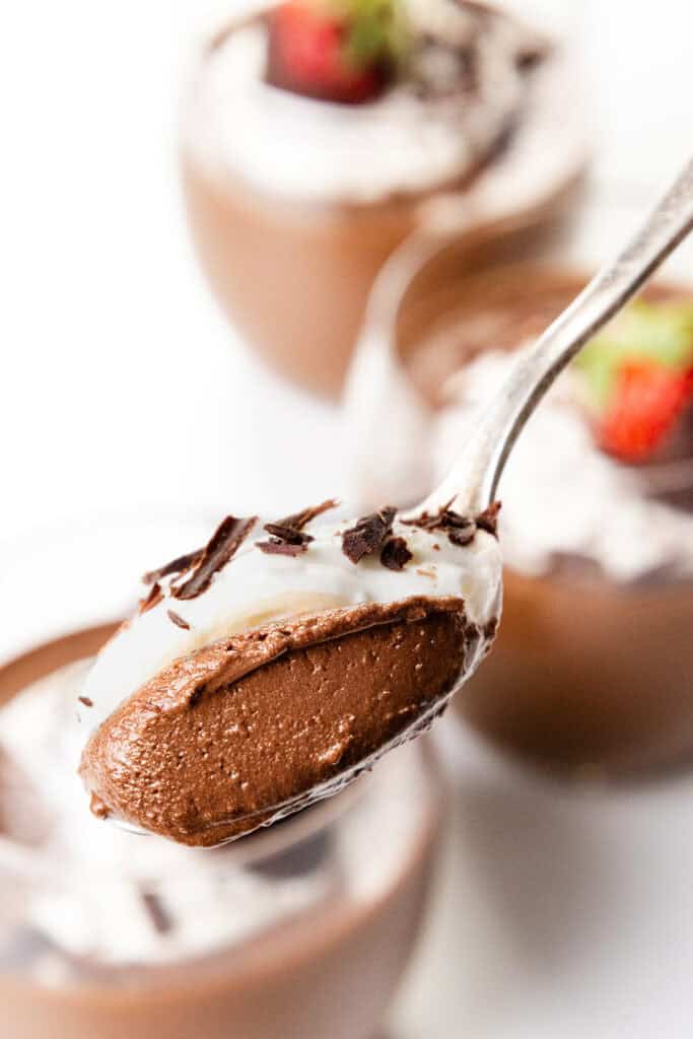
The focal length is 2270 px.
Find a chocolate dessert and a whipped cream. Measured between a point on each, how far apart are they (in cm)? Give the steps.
Chocolate dessert: pixel (282, 666), depth ~ 25.7 cm
Whipped cream: pixel (288, 597), depth ~ 26.0 cm
Difference in the image plane ~ 0.8 cm
Depth difference = 26.0 - 25.7 = 0.3 cm
Total distance = sqrt(difference in the image plane**2 + depth difference**2) = sqrt(0.8**2 + 0.3**2) = 0.9 cm
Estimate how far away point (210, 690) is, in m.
0.257
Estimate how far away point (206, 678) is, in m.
0.256
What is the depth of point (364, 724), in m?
0.257
